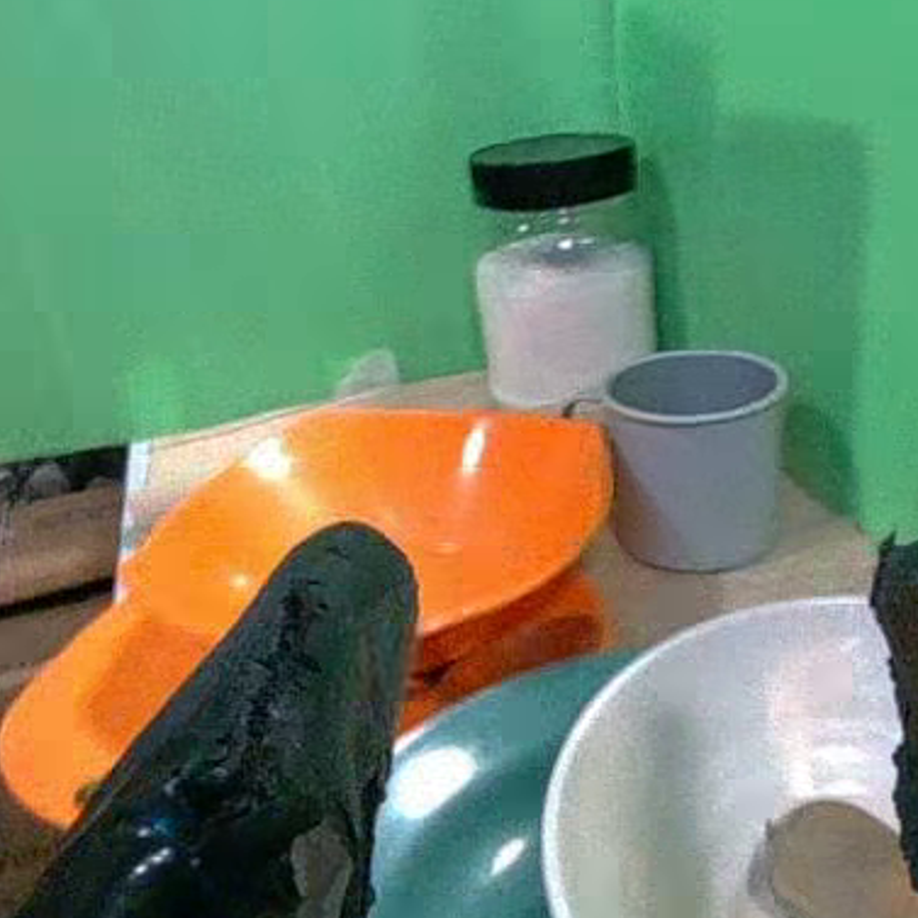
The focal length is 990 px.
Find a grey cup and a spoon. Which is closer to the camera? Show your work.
Grey cup: at (695, 420), depth: about 41.3 cm
Spoon: at (836, 860), depth: about 27.3 cm
Compare the depths: 27.3 < 41.3
Closer to the camera: spoon
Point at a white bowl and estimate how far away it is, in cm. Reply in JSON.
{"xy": [760, 712], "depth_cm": 29.7}
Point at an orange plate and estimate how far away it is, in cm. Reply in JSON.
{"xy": [490, 500], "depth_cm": 45.1}
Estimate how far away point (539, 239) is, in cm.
56.6
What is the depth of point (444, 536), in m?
0.456
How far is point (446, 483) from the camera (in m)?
0.464
